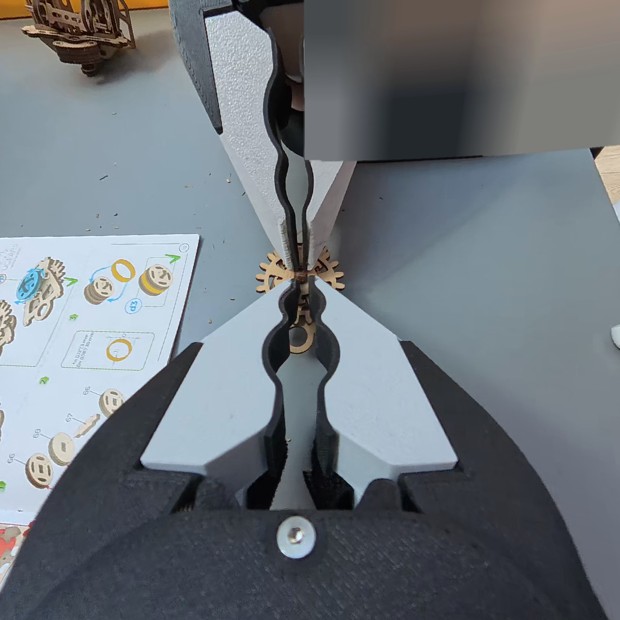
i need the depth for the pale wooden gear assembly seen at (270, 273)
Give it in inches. 6.7
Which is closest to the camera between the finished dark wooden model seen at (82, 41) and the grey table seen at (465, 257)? grey table
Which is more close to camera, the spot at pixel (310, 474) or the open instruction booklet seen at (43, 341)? spot at pixel (310, 474)
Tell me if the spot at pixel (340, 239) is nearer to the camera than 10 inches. Yes.
